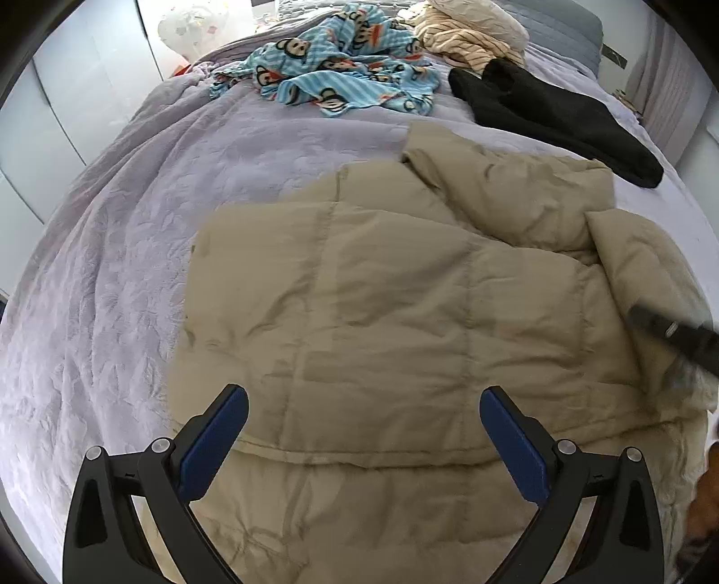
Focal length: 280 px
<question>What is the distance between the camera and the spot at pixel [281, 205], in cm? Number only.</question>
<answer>19.0</answer>
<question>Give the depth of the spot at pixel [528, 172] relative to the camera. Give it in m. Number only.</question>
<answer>0.200</answer>
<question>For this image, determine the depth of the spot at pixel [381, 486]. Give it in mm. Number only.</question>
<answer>129</answer>
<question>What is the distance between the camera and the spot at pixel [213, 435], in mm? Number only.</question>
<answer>74</answer>
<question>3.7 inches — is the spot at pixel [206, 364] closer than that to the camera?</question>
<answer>no</answer>
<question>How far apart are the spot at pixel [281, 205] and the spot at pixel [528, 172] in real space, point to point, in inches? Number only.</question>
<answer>8.5</answer>
